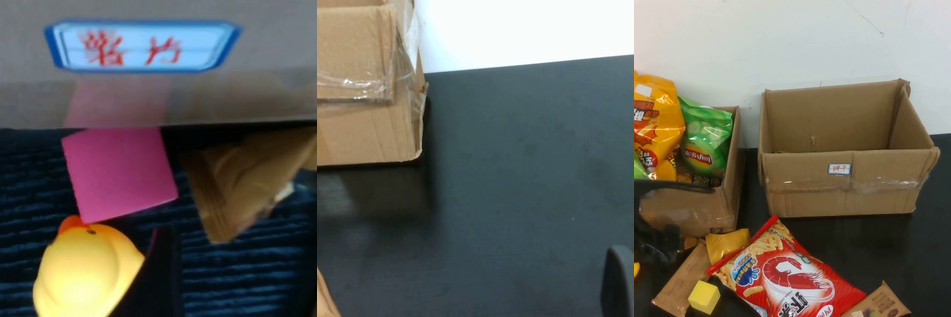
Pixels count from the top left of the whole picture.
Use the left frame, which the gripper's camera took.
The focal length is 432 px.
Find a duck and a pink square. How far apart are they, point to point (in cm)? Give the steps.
Duck: at (85, 273), depth: about 14.9 cm
Pink square: at (117, 170), depth: about 15.9 cm
Gap across the image: about 3.6 cm
Depth gap = 15.9 - 14.9 = 1.0 cm
Straight-line distance = sqrt(gap across the image^2 + depth gap^2) = sqrt(3.6^2 + 1.0^2) = 3.7 cm
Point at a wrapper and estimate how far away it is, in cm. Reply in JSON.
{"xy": [255, 177], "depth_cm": 16.0}
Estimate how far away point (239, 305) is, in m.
0.183
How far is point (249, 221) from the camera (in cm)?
15.2
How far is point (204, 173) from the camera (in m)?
0.179
